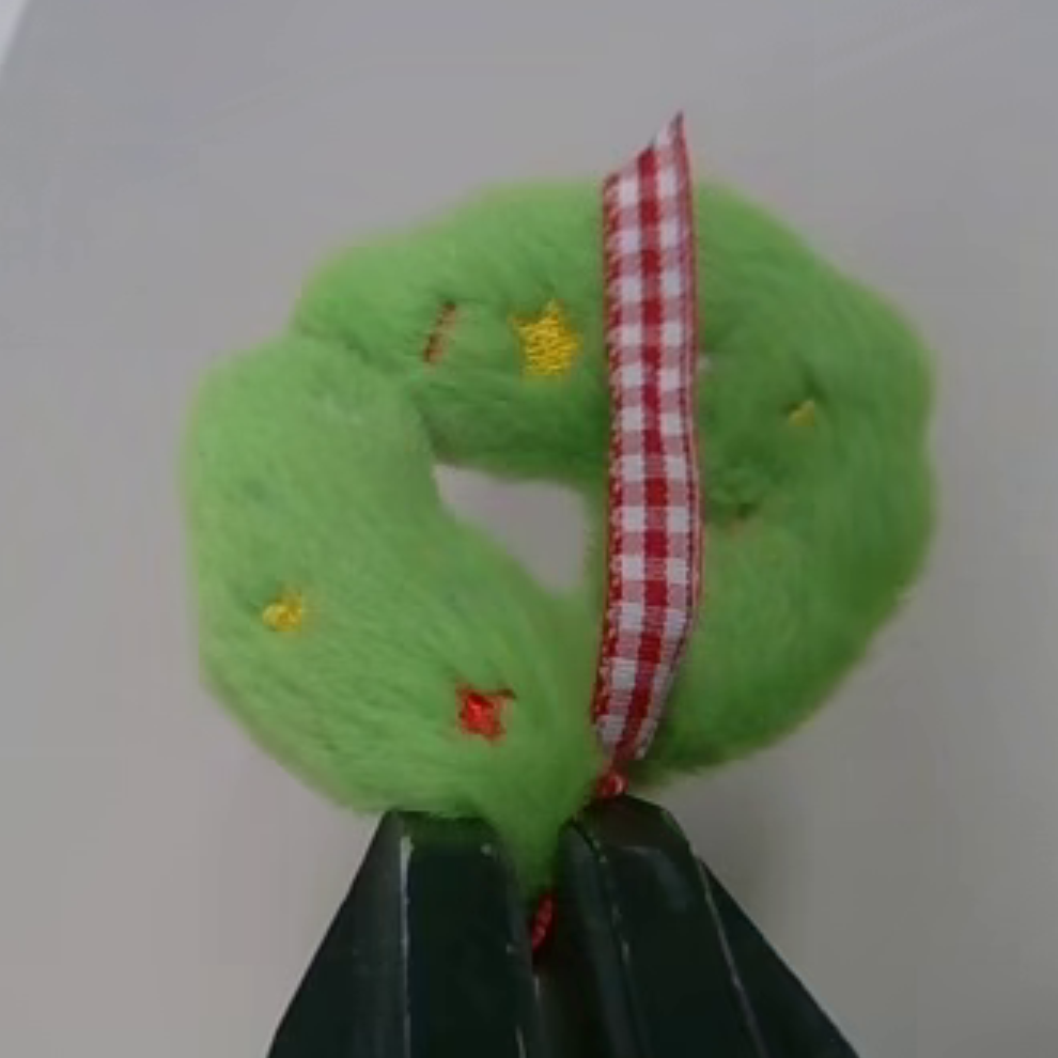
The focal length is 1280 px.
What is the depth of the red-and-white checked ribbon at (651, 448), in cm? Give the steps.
Real span ≈ 5.1 cm
Endpoints: (644, 755), (659, 137)
Span in pixels = sqrt((659 - 644)^2 + (755 - 137)^2) = 618 px
Distance from the camera = focal length * real span / span in pixels = 1280 * 5.1 / 618 = 10.6 cm
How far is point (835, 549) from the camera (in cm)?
9.7
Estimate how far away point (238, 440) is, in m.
0.105
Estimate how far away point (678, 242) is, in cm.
10.0
